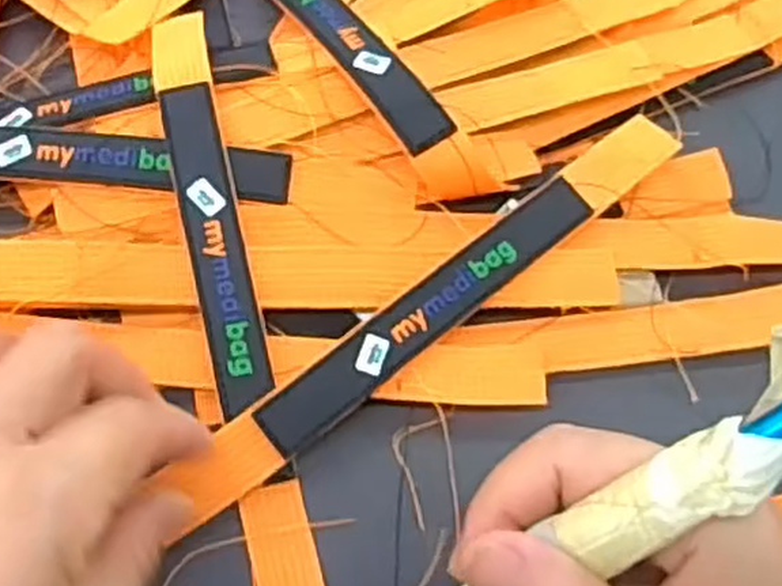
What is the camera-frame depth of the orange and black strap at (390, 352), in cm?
30.5
